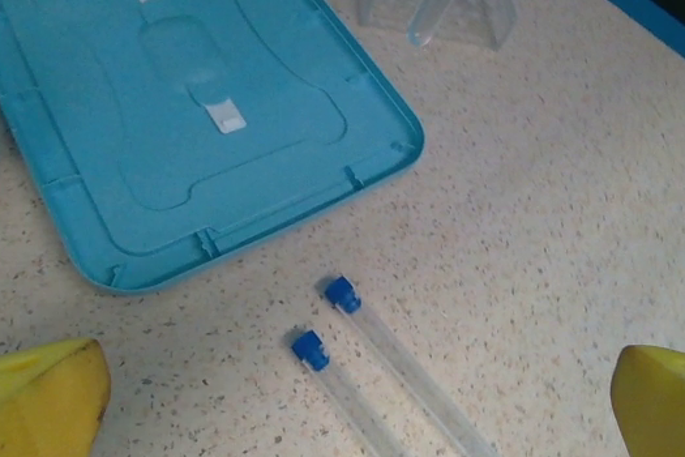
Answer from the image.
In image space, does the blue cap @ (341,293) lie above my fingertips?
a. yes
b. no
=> a
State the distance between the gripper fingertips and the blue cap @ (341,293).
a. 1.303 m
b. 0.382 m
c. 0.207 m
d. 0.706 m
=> c
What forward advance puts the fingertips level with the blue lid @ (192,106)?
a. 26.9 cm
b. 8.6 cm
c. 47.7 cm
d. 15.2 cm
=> a
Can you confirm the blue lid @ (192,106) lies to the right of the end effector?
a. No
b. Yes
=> a
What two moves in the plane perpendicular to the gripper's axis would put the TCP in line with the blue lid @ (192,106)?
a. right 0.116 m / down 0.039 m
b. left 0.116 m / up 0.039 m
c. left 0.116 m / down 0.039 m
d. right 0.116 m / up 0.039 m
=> c
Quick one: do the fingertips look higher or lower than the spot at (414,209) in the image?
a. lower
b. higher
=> a
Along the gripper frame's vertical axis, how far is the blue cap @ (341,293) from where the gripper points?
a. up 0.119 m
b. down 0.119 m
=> b
